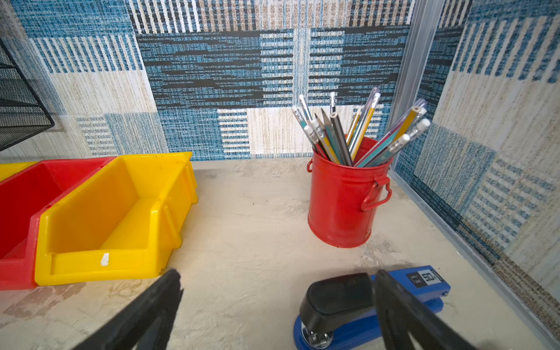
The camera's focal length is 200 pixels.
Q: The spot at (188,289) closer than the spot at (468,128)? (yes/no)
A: Yes
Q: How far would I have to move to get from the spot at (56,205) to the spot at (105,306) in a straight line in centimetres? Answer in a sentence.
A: That's roughly 11.8 centimetres.
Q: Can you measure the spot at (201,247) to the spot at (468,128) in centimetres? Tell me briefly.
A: roughly 43.7 centimetres
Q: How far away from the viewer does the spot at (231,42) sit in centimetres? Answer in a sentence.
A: The depth is 40.6 centimetres.
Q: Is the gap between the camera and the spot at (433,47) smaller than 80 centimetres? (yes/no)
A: Yes
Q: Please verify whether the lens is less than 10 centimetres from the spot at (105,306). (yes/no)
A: No
